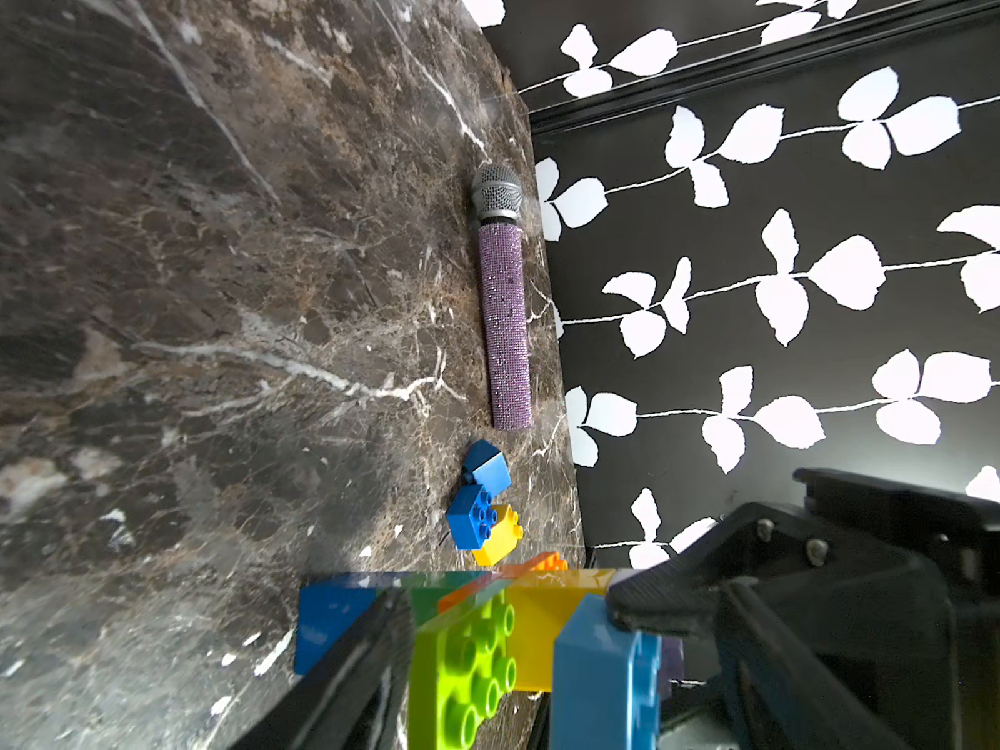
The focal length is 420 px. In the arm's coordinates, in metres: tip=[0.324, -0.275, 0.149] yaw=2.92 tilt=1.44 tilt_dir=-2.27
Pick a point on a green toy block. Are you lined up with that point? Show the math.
Green toy block: at (462, 667)
Going straight down, the gripper lands at: (130, 621)
Error right in the image ≈ 0.022 m
Error up in the image ≈ -0.010 m
Image right, in the arm's axes = (cos(yaw), sin(yaw)) = (cos(2.92), sin(2.92)) = (-0.976, 0.220)
Image up, in the arm's axes = (-sin(yaw), cos(yaw)) = (-0.220, -0.976)
Move = error right × image right + error up × image up = 0.022 × (-0.976, 0.220) + (-0.010) × (-0.220, -0.976) = (-0.019, 0.015) m
Target = tip + move = (0.324, -0.275) + (-0.019, 0.015) = (0.305, -0.260) m
Length of the move = √((-0.019)² + 0.015²) = 0.024 m
Lined up (within 0.02 m)? 0.024 ≥ 0.02, so no
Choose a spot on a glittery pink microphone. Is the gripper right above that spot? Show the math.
Glittery pink microphone: at (495, 183)
Going straight down, the gripper lands at: (130, 621)
Error right in the image ≈ 0.104 m
Error up in the image ≈ 0.342 m
Image right, in the arm's axes = (cos(yaw), sin(yaw)) = (cos(2.92), sin(2.92)) = (-0.976, 0.220)
Image up, in the arm's axes = (-sin(yaw), cos(yaw)) = (-0.220, -0.976)
Move = error right × image right + error up × image up = 0.104 × (-0.976, 0.220) + 0.342 × (-0.220, -0.976) = (-0.177, -0.311) m
Target = tip + move = (0.324, -0.275) + (-0.177, -0.311) = (0.147, -0.586) m
Length of the move = √((-0.177)² + (-0.311)²) = 0.358 m
Lined up (within 0.02 m)? 0.358 ≥ 0.02, so no
